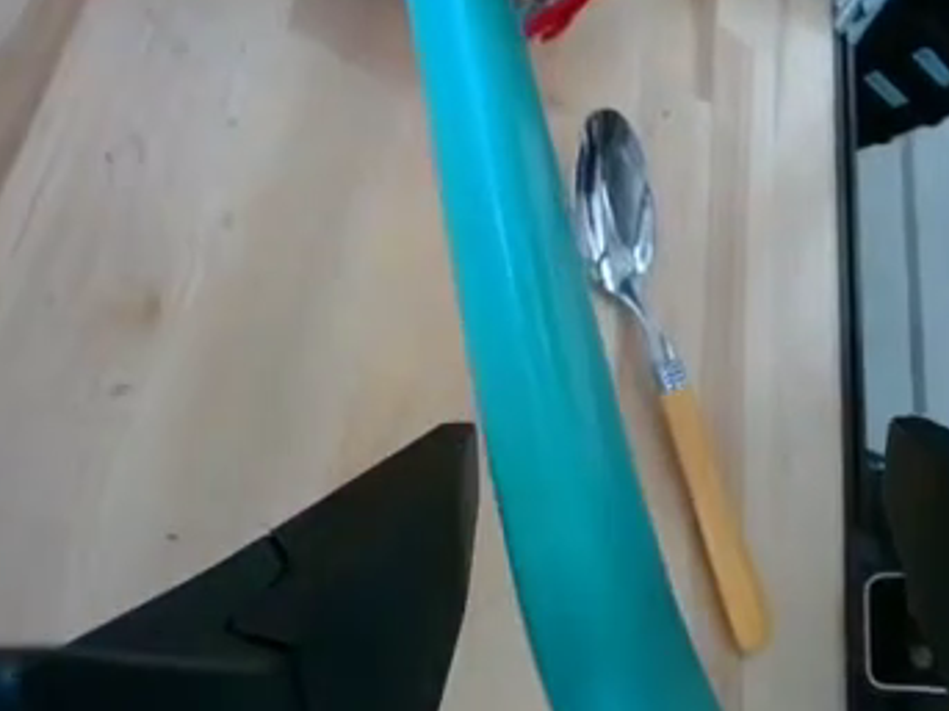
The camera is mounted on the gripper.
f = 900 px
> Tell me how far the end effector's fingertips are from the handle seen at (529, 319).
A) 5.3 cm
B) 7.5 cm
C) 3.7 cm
C)
